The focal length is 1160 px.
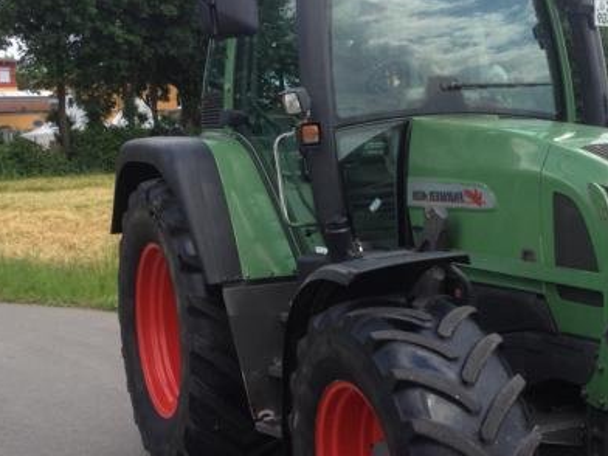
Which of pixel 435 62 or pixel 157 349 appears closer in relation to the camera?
pixel 435 62

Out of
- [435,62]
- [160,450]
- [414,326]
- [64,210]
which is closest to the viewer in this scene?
[414,326]

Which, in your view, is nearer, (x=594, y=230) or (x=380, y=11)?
(x=594, y=230)

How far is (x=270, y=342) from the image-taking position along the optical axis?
5000mm

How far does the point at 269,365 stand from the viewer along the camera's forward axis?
5.00 metres

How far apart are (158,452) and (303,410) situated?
1829mm

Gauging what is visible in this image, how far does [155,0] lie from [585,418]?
31.7 metres

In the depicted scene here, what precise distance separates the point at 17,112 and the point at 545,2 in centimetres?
7174

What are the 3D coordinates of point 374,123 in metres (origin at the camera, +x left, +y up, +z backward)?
(-0.28, 0.41, -4.59)

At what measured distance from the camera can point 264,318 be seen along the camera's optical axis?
5.01 metres

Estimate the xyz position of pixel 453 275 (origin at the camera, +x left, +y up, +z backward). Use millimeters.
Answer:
(-489, -155, -3782)

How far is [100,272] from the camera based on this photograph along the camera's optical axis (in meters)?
12.5

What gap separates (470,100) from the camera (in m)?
4.63

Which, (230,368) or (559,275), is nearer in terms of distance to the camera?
(559,275)

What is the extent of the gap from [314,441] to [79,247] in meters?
11.9

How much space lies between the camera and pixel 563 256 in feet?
12.4

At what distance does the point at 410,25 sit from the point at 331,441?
67.8 inches

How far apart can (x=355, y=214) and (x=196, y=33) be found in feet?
102

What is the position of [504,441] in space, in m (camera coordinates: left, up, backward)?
(-0.57, -0.61, -3.26)

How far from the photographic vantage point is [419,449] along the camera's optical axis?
327 cm

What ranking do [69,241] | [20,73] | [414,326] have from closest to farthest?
[414,326] → [69,241] → [20,73]

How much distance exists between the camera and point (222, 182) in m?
5.23

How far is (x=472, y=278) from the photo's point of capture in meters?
4.22
